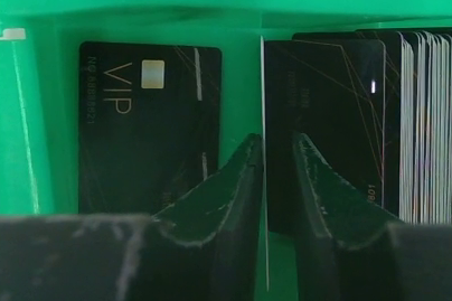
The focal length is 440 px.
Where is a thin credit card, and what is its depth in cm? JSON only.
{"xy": [150, 99], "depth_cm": 16.8}
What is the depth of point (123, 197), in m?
0.167
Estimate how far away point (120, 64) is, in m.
0.161
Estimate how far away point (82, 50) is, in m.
0.155
